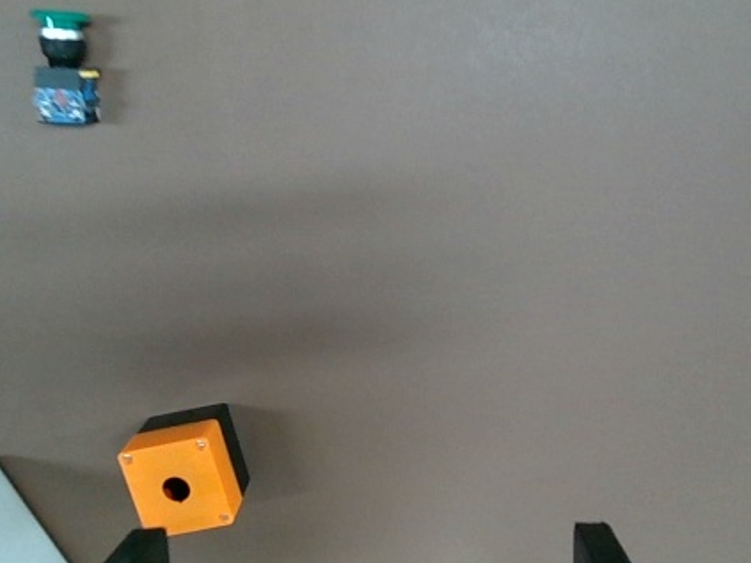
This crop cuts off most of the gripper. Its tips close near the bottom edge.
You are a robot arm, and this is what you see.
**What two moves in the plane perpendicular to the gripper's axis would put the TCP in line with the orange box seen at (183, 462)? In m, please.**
left 0.166 m; down 0.117 m

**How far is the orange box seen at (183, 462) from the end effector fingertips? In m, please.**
0.407 m

